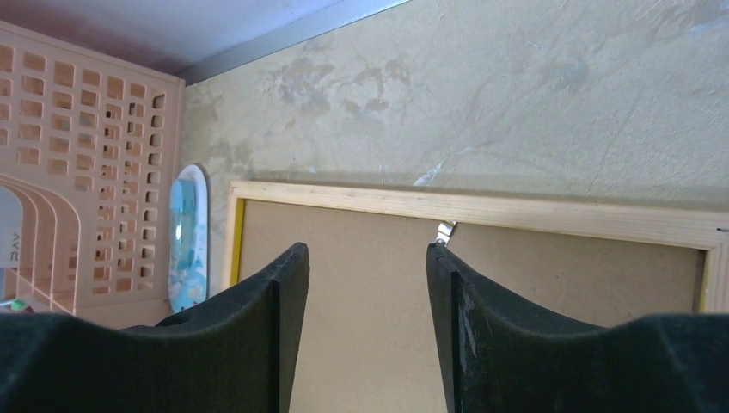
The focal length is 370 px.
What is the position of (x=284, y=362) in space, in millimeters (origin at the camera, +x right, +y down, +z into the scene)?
(-24, 42, 104)

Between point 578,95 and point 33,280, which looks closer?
point 578,95

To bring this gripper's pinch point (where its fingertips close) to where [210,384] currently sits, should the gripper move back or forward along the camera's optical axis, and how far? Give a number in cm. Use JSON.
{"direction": "back", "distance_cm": 9.1}

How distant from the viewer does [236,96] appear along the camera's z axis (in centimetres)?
35.9

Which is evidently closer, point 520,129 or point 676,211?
point 676,211

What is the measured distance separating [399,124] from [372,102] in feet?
0.095

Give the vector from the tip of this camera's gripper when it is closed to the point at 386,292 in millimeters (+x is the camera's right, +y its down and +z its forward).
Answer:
(11, 37, 97)

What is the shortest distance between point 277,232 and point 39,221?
409 millimetres

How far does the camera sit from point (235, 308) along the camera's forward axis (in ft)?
0.268

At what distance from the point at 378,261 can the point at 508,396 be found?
189mm

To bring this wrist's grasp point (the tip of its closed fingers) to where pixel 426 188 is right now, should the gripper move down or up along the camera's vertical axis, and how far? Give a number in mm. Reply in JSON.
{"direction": "up", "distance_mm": 30}

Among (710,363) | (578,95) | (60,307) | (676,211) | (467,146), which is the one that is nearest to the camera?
(710,363)

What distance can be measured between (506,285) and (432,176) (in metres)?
0.077

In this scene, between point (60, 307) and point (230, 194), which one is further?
point (60, 307)

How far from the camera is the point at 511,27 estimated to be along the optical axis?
0.671 feet

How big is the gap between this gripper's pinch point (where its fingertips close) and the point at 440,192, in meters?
0.093

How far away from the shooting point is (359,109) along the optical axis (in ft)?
0.873

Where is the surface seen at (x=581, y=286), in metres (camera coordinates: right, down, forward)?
(0.101, 0.035, 0.179)

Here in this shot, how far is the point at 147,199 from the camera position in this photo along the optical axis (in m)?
0.407

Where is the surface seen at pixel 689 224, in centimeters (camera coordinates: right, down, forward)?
(13.5, 0.5, 15.6)

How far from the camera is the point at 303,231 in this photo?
0.295m

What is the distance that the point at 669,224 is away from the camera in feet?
0.525

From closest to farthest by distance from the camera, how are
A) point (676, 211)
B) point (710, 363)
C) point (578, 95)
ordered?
point (710, 363) → point (676, 211) → point (578, 95)

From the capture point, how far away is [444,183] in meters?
0.225

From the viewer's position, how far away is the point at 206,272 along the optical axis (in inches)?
14.81

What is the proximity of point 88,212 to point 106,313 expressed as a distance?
10.4cm
